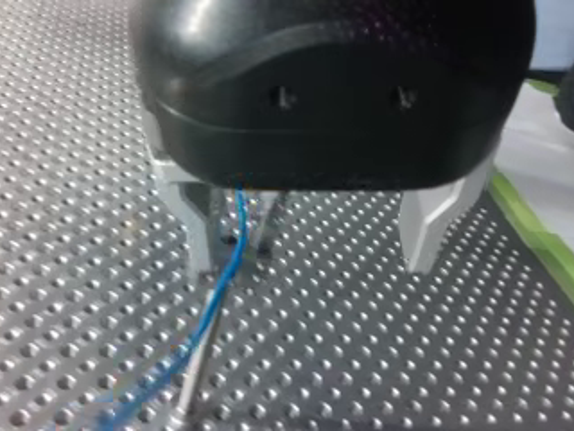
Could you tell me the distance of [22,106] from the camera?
462mm

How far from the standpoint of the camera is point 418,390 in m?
0.344

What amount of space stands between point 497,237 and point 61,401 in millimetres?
398

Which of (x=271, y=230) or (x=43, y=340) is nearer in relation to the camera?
(x=271, y=230)

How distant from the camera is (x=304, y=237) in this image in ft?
1.415

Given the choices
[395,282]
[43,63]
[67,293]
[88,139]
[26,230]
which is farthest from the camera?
[43,63]

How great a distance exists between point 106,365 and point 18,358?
4.5 cm

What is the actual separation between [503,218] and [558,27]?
2.314ft

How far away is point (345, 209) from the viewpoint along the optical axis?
47.7 cm

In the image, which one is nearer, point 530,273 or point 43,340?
point 43,340

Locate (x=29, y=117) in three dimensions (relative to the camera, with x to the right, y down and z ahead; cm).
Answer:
(-21.5, -8.2, 45.4)

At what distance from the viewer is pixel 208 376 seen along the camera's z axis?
1.003 feet

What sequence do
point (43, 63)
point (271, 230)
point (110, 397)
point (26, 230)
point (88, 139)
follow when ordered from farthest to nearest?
1. point (43, 63)
2. point (88, 139)
3. point (26, 230)
4. point (110, 397)
5. point (271, 230)

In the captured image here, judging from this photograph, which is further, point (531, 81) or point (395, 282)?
point (531, 81)

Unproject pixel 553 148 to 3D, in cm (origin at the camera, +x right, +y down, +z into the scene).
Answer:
(35.0, -8.8, 73.4)

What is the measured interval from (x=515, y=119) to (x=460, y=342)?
0.494 meters

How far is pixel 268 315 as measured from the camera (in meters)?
0.354

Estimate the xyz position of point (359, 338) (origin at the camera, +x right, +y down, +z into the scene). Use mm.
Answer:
(48, 82, 362)

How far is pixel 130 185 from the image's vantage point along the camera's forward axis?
419 millimetres

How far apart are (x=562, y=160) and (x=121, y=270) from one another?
0.585m

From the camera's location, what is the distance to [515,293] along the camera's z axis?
0.450m

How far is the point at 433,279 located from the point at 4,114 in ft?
1.227

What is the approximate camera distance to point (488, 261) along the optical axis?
1.563ft
